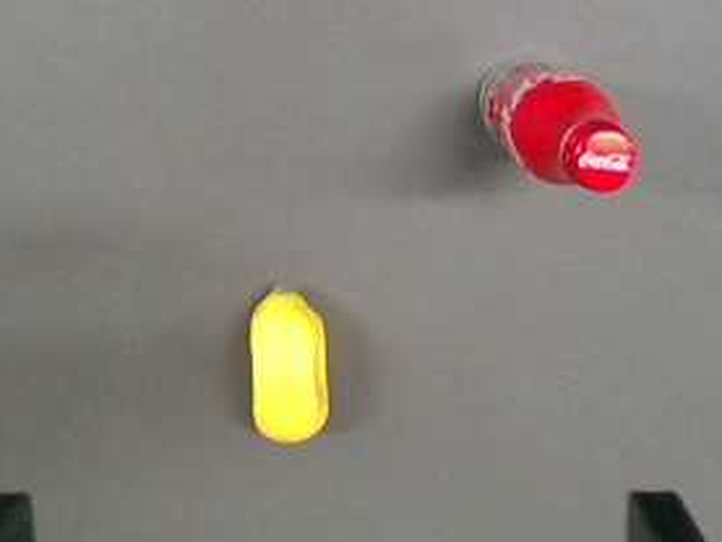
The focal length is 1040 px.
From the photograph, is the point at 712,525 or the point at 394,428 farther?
the point at 712,525

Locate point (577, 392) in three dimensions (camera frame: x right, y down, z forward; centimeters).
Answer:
(13.2, 7.4, 64.1)

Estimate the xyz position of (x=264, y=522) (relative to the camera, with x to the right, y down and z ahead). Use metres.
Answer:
(-0.059, 0.154, 0.660)

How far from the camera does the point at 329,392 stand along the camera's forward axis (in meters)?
0.631

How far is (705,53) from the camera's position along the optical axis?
582mm

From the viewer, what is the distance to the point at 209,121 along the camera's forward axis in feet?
1.919

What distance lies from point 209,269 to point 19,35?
0.557 feet

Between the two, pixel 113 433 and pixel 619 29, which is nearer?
pixel 619 29

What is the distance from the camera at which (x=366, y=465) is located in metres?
0.650

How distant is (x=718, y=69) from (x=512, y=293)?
177mm

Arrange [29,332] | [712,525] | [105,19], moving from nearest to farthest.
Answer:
[105,19] → [29,332] → [712,525]

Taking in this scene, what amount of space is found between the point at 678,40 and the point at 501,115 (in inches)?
5.40

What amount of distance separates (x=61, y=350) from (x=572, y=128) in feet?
1.118

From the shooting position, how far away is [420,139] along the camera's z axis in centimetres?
59.2

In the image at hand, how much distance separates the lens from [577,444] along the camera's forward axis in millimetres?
652

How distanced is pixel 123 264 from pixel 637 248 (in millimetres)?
302

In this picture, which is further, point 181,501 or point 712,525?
point 712,525

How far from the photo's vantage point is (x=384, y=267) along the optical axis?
2.009 ft

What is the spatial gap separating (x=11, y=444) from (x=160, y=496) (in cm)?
9.4

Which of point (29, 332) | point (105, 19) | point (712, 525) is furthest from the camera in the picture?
point (712, 525)

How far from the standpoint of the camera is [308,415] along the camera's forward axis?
58.8 centimetres

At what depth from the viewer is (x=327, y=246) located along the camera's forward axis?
1.993 ft

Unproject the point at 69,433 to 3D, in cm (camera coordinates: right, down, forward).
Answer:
(-17.5, 9.6, 64.0)
